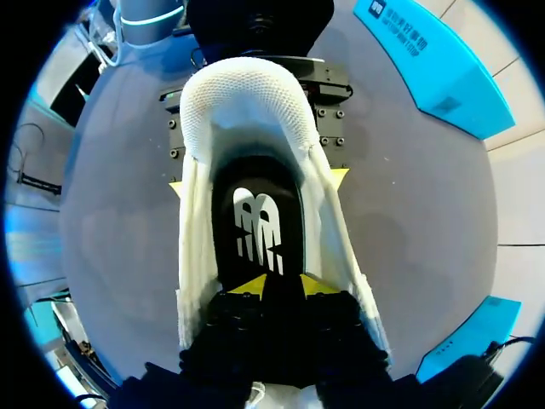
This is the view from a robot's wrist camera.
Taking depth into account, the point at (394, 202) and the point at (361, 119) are 9.9 cm apart.
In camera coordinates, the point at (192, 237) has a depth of 7.2 cm.
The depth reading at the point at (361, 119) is 17.2 cm.
